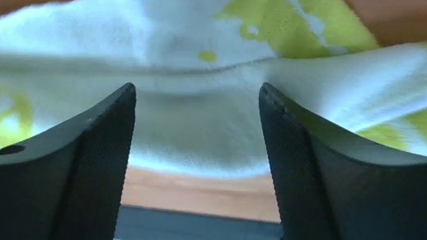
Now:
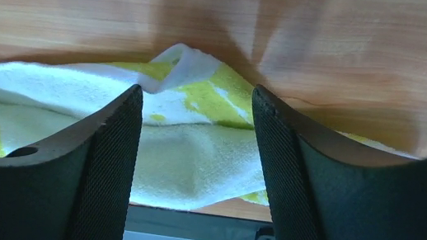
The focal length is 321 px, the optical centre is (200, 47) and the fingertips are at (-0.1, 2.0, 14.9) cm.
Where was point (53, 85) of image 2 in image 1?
[75, 31]
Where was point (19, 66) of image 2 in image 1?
[31, 13]
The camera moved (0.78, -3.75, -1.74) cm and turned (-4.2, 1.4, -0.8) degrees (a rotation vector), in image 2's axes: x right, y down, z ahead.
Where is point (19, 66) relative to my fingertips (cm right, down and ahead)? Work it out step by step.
Same point in image 1: (31, 13)
Lens distortion: small
With the camera's turn undone = (31, 13) rotated by (4.2, -1.4, 0.8) degrees = (20, -14)
Shift in y = -14 − 66 = -80 px
Pixels from centre = -14 − 47 = -61 px
Depth = (focal length × move down − pixels from centre × move ahead) ÷ shift = (321 × (-3.75) − (-61) × (-1.74)) ÷ (-80) = (-1203.75 − 106.14) ÷ (-80) = -1309.89 ÷ (-80) = 16.4 cm
Right of the camera ≈ -9.4 cm
Down from the camera ≈ 1.0 cm
From the fingertips = (right, down, depth) − fingertips = (-9.4, 1.0, 16.4) − (-0.1, 2.0, 14.9) = (-9.3, -1.0, 1.5) cm
Between the fingers? no
